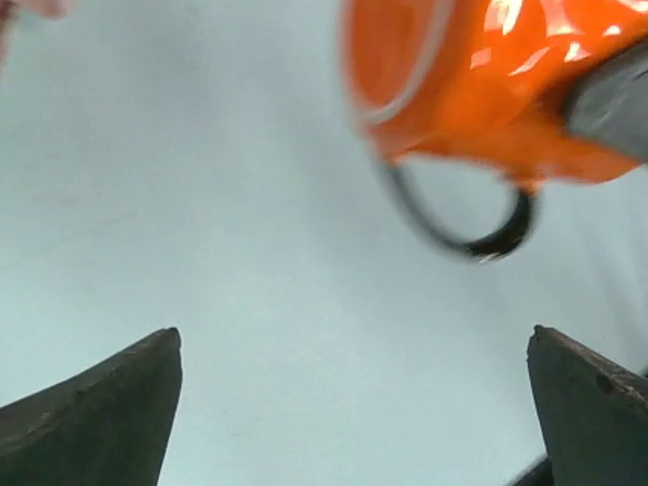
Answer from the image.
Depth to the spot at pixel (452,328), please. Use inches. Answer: 18.5 in
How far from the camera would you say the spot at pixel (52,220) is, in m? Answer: 0.363 m
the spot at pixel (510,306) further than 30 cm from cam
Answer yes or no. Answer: yes
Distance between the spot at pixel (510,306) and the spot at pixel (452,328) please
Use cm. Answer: 6.5 cm
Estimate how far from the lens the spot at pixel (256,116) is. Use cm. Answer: 42.9 cm
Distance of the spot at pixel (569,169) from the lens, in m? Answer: 0.181 m
